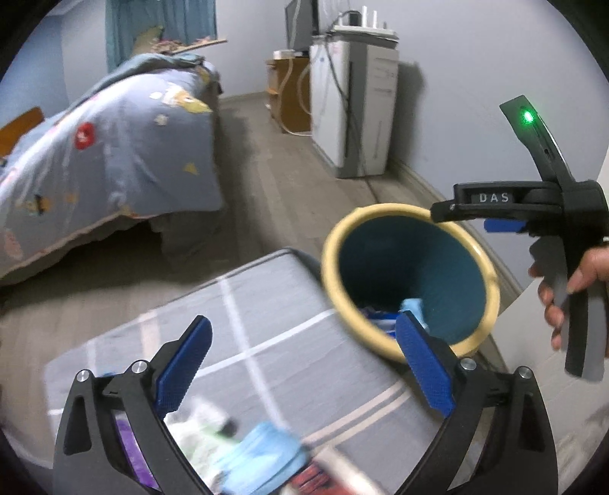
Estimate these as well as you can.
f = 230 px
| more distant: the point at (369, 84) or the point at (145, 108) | The point at (369, 84). |
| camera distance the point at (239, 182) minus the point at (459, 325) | 62.4 cm. |
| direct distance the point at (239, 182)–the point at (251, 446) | 93.8 cm. |
